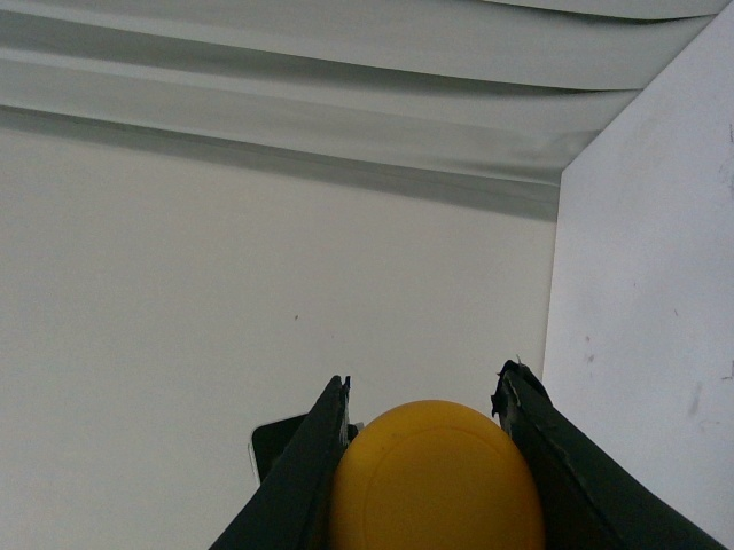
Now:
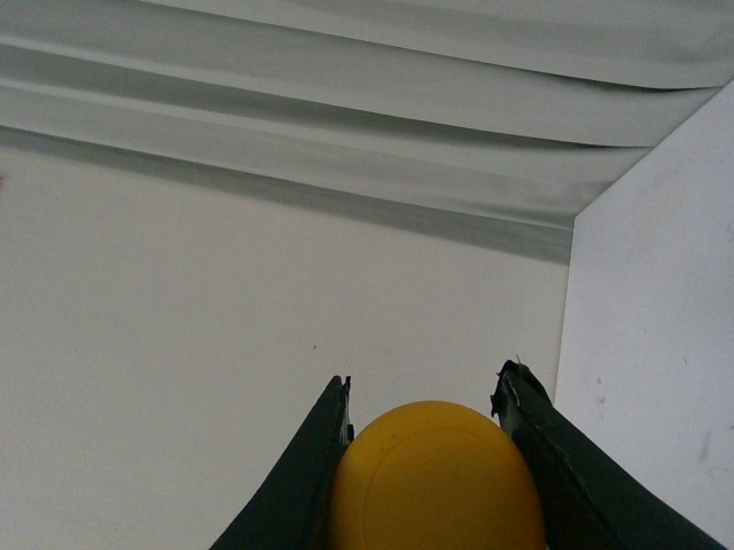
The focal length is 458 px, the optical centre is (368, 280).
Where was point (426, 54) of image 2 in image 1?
out of view
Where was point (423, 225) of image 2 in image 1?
[404, 185]
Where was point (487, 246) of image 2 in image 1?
[472, 206]
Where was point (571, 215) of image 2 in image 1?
[559, 170]
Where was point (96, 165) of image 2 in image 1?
[56, 134]
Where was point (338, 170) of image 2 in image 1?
[312, 129]
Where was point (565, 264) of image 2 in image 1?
[552, 220]
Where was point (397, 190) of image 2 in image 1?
[375, 149]
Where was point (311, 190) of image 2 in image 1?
[285, 153]
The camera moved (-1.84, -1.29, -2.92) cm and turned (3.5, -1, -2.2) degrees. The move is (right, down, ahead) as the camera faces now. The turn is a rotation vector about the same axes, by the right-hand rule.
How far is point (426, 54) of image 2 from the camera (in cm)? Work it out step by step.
In image 1: out of view, so can't triangulate
Depth ≈ 47.1 cm
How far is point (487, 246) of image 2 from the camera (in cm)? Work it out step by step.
In image 1: (472, 206)
Lens distortion: small
Corrected for the turn = (472, 206) rotated by (-3.5, 1, 2.2) degrees = (482, 238)
Disparity in y = 238 − 246 = -8 px, too small to triangulate
Depth ≈ 83.3 cm
